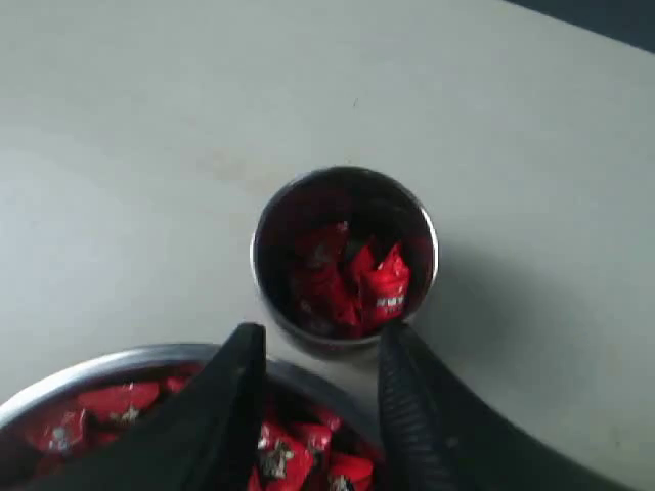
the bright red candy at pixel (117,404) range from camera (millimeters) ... 207
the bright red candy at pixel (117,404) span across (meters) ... 0.016
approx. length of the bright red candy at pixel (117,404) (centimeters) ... 2.7
